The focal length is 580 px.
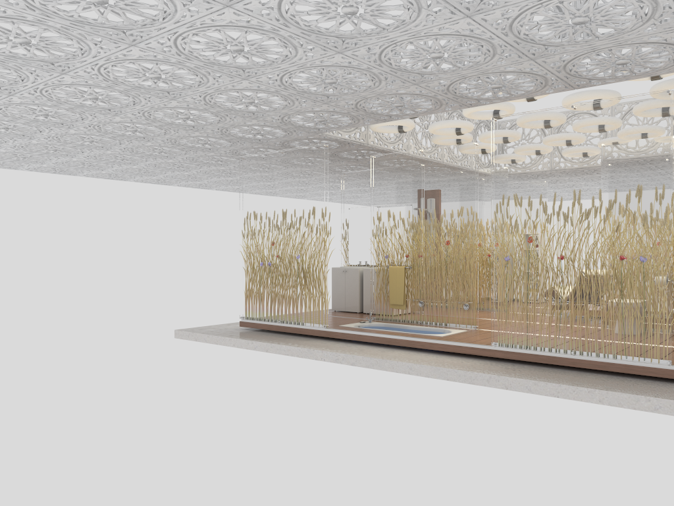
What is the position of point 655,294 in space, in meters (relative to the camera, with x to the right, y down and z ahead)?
(3.04, 0.40, 5.58)

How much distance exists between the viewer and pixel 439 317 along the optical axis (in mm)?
8475

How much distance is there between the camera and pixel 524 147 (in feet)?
21.0

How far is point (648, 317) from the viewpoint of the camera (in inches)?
221

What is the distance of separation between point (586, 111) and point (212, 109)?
4.20 m

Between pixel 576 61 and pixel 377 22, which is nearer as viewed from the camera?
pixel 377 22

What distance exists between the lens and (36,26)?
14.6ft

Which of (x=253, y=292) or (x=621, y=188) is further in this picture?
(x=253, y=292)

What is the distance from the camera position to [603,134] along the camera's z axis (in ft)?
19.3

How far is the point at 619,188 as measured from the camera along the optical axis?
228 inches

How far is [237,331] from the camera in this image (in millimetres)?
9132

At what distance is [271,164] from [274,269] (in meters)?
1.61

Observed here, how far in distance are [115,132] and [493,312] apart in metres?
5.81

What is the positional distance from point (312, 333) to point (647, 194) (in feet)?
15.3

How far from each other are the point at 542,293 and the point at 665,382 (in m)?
1.41

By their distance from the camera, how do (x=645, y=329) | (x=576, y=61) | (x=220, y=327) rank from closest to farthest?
(x=576, y=61), (x=645, y=329), (x=220, y=327)

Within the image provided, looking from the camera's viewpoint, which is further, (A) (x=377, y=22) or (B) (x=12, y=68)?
(B) (x=12, y=68)

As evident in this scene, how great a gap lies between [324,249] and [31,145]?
513 centimetres

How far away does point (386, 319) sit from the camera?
29.8 ft

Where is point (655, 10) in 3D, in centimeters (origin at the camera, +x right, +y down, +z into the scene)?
(227, -172, 416)

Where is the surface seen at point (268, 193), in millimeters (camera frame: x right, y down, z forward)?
(-1043, -912, 8940)

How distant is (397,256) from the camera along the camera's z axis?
29.3 ft

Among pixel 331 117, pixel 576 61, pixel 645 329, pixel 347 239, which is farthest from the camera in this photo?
pixel 347 239
